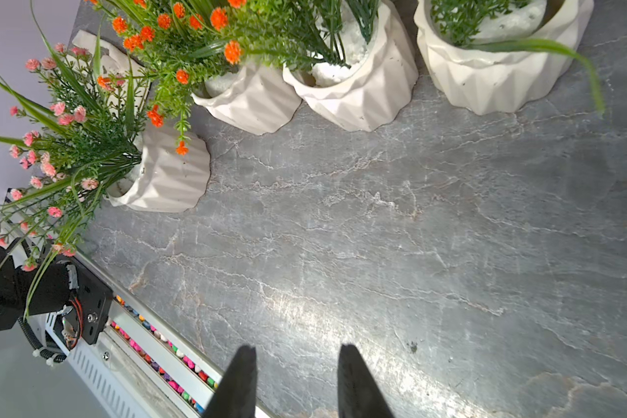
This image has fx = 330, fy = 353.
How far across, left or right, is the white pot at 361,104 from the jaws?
0.046m to the right or so.

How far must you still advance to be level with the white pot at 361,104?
Looks like 0.166m.

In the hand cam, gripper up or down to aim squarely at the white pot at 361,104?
In the picture, up.

